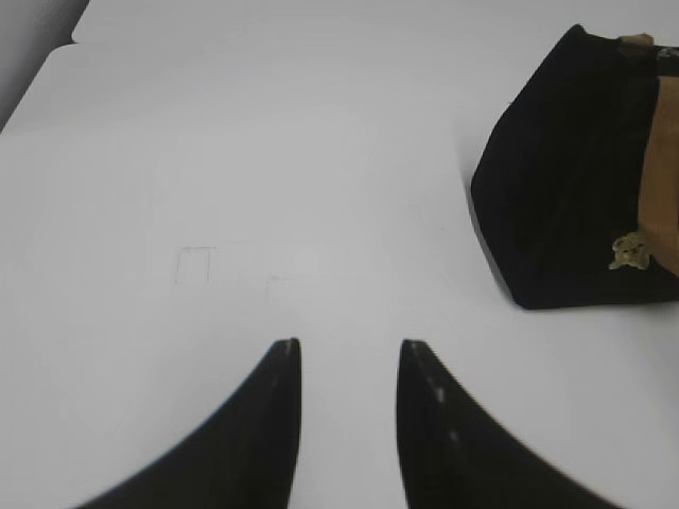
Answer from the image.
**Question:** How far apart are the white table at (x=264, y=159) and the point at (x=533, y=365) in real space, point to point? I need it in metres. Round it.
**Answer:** 0.32 m

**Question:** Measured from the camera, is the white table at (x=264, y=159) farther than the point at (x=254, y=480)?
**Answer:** yes

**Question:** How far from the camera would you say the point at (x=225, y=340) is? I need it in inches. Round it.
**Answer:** 15 in

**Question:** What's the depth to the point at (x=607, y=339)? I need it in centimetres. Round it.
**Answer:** 40 cm

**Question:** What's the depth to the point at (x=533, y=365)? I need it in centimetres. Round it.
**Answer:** 38 cm

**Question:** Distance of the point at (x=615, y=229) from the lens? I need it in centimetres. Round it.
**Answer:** 35 cm

